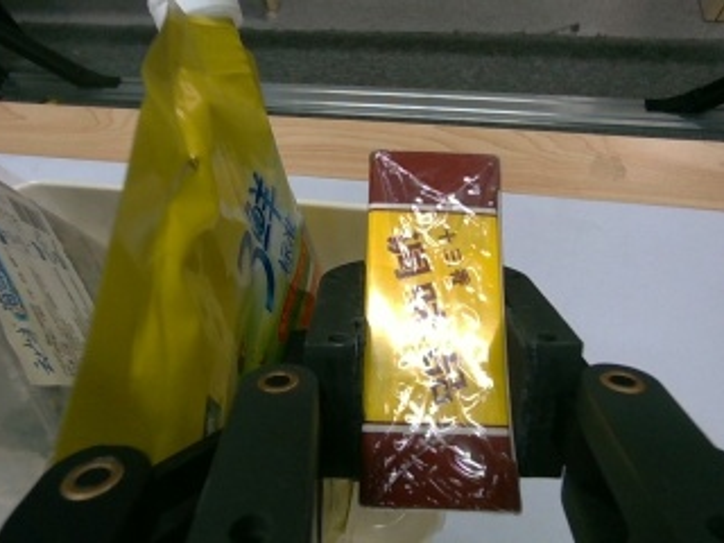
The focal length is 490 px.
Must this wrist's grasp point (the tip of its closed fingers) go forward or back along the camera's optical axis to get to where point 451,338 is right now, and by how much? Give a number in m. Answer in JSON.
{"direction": "back", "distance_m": 0.028}

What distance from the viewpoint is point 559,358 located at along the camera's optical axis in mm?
73

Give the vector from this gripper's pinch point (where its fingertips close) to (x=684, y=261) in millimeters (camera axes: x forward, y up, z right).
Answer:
(173, 12, 180)

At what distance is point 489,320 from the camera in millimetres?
85

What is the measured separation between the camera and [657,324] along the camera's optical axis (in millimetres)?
271

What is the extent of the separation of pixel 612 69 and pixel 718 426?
113.4 cm

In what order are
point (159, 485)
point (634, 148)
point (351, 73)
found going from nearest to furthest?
point (159, 485) < point (634, 148) < point (351, 73)

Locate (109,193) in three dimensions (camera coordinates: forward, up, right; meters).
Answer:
(0.243, 0.038, -0.123)

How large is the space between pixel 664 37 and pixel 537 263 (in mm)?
1212

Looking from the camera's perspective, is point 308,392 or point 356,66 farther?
point 356,66

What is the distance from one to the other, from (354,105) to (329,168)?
0.86m

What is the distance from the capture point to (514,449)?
7.8cm

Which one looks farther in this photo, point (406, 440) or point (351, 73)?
point (351, 73)

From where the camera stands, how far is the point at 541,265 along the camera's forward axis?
0.964 feet

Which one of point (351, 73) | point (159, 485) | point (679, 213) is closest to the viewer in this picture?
point (159, 485)

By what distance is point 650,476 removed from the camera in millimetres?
52

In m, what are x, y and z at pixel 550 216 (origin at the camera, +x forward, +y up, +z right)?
(0.308, 0.035, 0.120)

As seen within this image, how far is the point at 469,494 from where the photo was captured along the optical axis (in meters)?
0.08

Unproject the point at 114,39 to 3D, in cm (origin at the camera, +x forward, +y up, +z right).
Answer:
(138.6, 64.9, -69.2)

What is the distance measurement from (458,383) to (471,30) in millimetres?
1351

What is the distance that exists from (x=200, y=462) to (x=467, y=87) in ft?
4.01

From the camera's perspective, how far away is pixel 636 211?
0.992ft

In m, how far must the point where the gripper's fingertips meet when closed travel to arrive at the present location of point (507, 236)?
0.21

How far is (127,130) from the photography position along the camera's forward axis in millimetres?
407

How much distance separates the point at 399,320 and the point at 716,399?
0.821 feet

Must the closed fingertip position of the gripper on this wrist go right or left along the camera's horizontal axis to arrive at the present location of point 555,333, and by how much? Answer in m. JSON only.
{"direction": "right", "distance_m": 0.018}

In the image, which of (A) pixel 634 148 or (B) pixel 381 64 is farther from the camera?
(B) pixel 381 64
